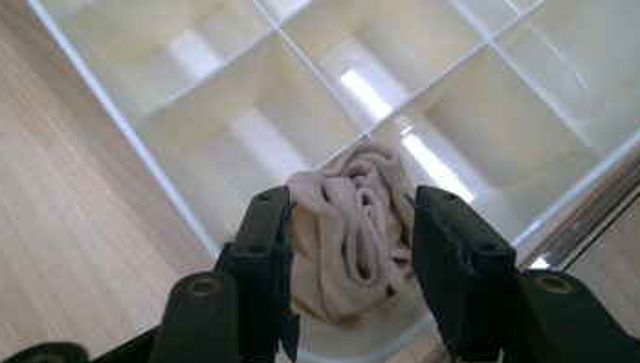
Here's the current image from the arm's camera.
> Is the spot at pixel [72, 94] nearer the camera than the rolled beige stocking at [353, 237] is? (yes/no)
no
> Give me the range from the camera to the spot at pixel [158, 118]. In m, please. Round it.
0.16 m
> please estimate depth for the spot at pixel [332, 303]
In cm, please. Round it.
12 cm
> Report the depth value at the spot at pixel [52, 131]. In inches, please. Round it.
8 in
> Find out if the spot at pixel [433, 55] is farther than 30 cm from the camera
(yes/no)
no
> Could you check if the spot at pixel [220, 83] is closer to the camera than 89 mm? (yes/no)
no
